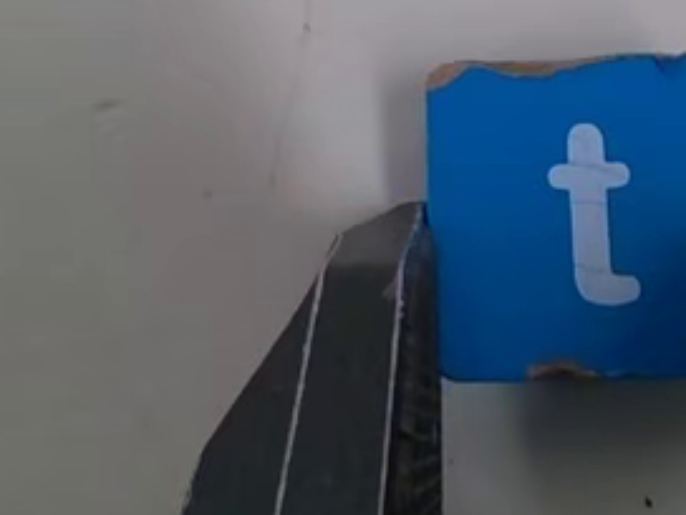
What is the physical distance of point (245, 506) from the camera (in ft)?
0.213

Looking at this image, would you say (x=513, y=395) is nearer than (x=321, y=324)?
No

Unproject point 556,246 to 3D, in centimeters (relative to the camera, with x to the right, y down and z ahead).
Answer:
(2.2, -0.1, 9.9)

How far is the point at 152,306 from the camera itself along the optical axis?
111mm

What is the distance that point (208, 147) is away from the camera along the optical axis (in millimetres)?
113

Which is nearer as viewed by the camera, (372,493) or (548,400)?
(372,493)

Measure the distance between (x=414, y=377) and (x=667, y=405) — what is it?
0.036m

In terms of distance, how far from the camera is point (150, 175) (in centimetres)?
11.4

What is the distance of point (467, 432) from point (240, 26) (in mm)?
53

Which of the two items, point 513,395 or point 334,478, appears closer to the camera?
point 334,478

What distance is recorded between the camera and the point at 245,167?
0.368 ft

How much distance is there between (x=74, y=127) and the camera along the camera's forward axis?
0.380 feet

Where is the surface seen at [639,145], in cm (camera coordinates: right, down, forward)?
(3.0, -1.1, 9.8)

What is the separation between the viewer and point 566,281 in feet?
0.323

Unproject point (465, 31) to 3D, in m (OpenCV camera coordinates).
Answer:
(0.014, -0.025, 0.110)

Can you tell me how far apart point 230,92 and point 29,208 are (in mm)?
26

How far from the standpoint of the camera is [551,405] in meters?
0.100

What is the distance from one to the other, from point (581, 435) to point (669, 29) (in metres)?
0.045

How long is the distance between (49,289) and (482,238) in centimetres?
4.8

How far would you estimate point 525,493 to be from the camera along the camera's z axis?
9.8 centimetres
